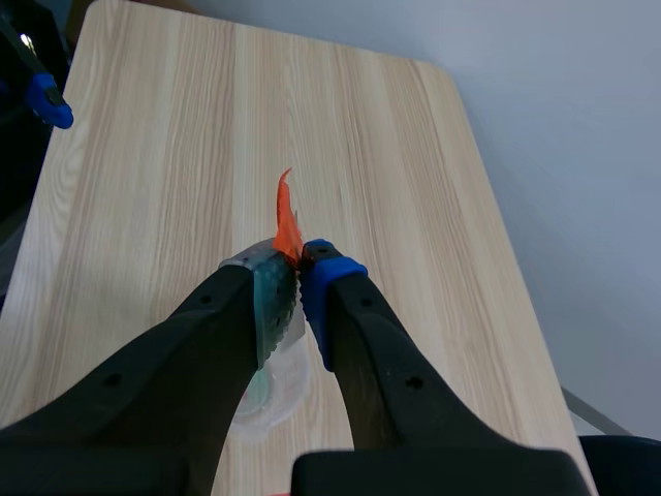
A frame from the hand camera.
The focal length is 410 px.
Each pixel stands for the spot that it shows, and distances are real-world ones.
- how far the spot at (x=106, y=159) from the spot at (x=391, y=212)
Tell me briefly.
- Straight line: 35.9cm.
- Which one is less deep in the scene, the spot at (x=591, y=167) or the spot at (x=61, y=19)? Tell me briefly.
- That would be the spot at (x=591, y=167).
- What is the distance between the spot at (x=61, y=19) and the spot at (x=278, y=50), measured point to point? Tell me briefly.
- That's roughly 59.8cm.
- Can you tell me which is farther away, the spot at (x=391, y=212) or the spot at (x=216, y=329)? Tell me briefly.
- The spot at (x=391, y=212) is the more distant one.
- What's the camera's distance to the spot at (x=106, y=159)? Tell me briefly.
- Its depth is about 46.7cm.
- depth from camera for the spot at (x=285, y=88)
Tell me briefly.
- It's roughly 61.1cm from the lens.
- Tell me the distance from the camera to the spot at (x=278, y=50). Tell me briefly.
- Somewhere near 64.9cm.
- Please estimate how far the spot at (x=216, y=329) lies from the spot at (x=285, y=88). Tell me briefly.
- My estimate is 58.8cm.
